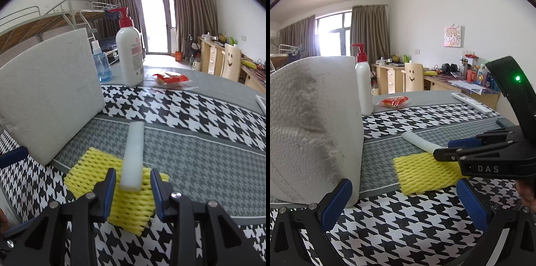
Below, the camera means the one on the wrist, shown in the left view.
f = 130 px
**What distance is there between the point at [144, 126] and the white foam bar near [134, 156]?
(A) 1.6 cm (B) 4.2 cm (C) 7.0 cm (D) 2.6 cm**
C

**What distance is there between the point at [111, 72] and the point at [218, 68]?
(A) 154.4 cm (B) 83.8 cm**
A

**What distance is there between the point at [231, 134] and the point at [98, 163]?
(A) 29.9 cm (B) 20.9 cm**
B

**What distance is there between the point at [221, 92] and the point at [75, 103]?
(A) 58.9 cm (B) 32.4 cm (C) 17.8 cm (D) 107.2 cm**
B

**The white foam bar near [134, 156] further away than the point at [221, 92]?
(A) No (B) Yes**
A

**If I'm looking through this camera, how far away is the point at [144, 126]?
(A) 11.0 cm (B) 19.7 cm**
B

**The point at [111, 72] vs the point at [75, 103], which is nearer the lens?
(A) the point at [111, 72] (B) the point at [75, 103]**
B

